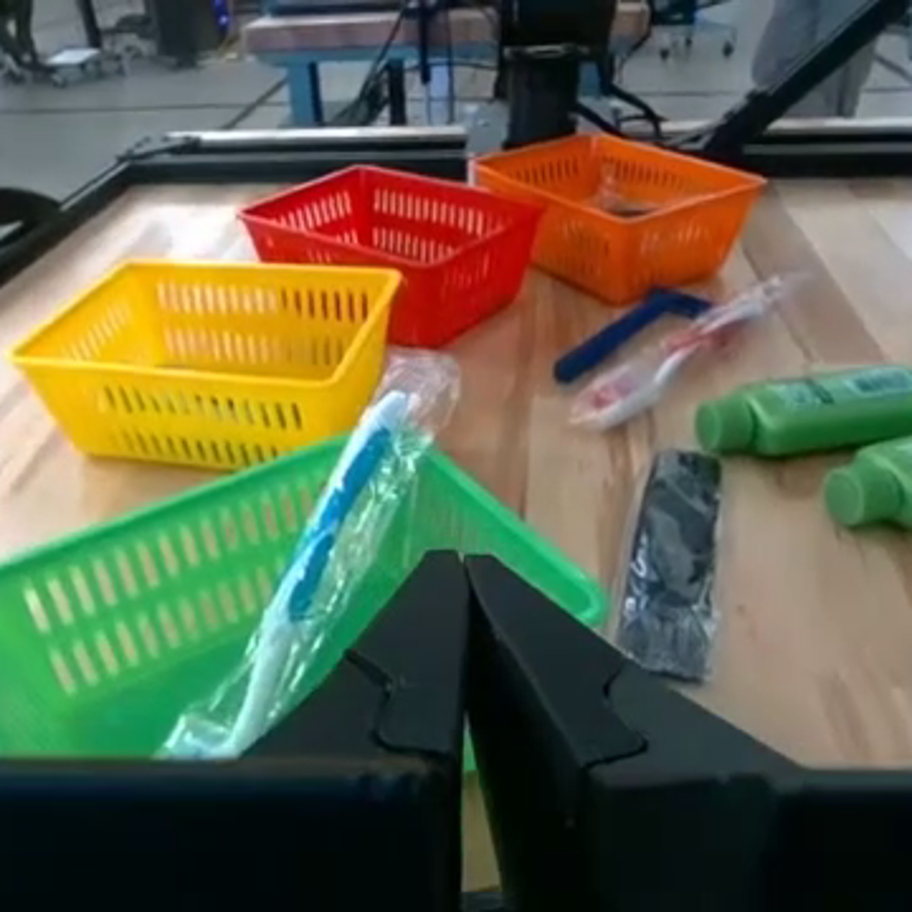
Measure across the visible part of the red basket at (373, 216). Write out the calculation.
Physical size ≈ 16.6 cm
Edge pixels: (245, 221), (521, 285)
Size in pixels = √((521 − 245)² + (285 − 221)²) = 283 px
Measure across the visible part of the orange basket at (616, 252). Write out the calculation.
Physical size ≈ 16.2 cm
Edge pixels: (477, 184), (729, 251)
Size in pixels = √((729 − 477)² + (251 − 184)²) = 261 px
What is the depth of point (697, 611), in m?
0.28
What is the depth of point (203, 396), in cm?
34.8
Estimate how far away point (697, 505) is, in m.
0.33
